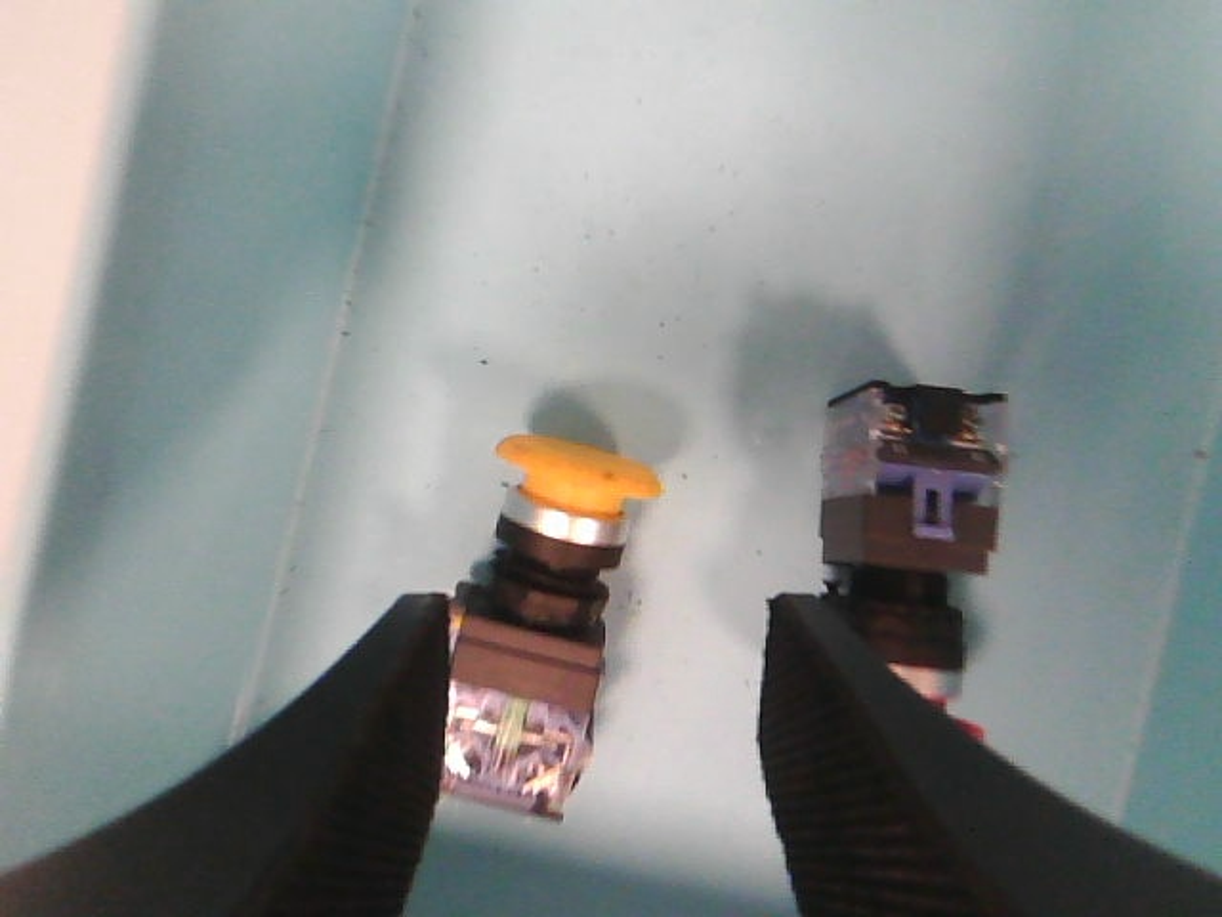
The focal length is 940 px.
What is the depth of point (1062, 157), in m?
0.23
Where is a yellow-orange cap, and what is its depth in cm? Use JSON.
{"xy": [579, 478], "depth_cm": 19.8}
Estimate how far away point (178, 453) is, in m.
0.17
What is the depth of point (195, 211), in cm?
15.5
